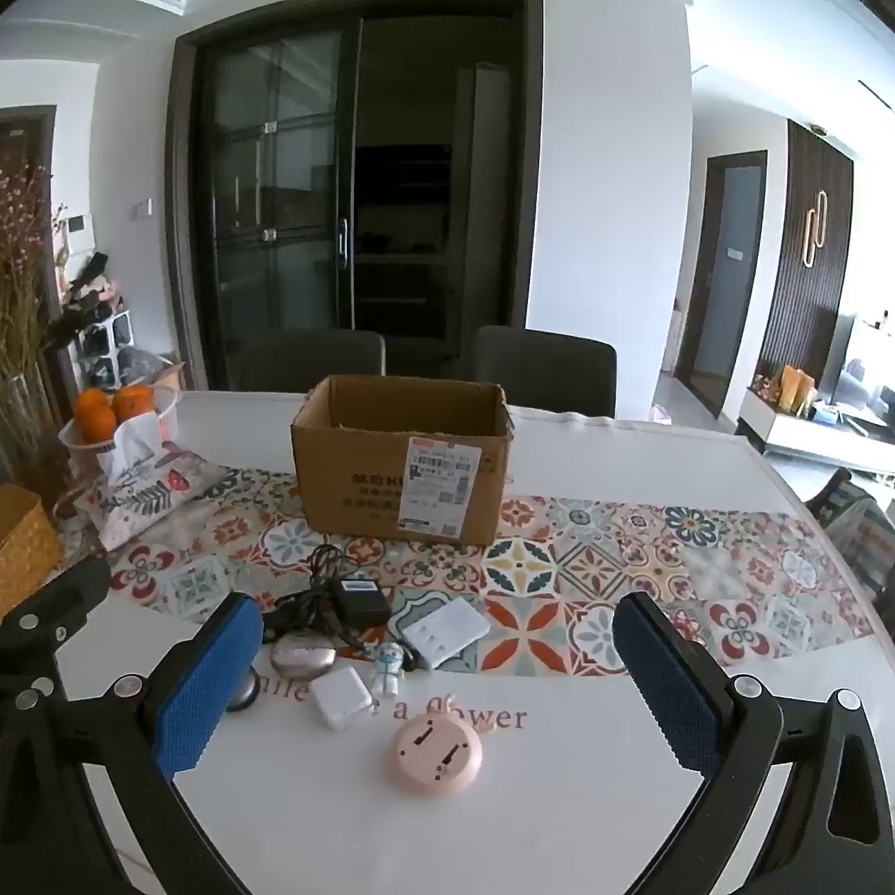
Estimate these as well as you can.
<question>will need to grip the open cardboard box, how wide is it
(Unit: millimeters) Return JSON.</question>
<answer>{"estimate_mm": 233}</answer>
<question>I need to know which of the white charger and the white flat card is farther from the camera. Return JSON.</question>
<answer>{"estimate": "white flat card"}</answer>
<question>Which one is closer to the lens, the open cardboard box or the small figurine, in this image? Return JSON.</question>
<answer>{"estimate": "small figurine"}</answer>
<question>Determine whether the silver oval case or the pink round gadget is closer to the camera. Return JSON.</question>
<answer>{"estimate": "pink round gadget"}</answer>
